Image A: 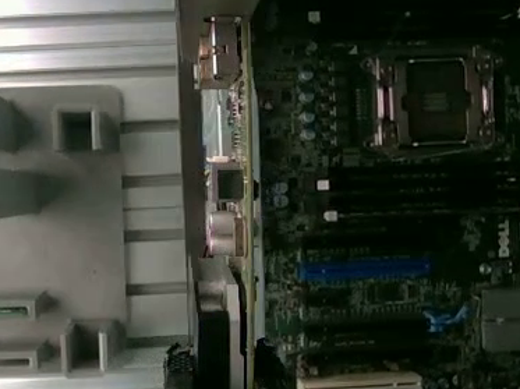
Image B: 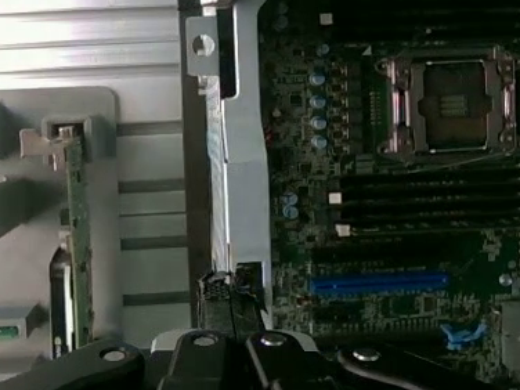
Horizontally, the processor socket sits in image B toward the right.
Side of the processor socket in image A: right.
